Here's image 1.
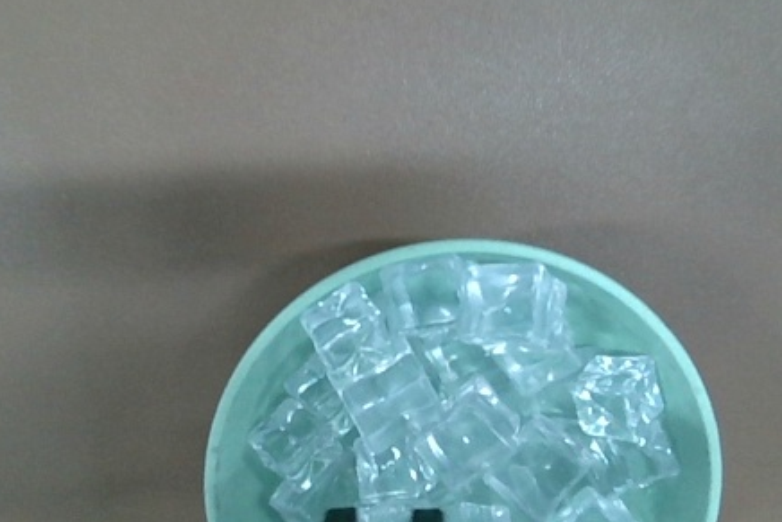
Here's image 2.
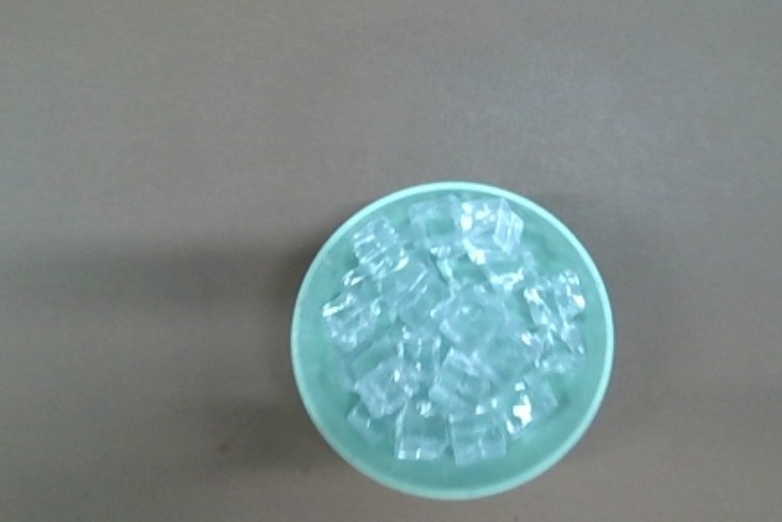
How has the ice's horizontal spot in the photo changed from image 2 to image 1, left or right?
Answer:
Right
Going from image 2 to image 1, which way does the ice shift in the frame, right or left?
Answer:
Right
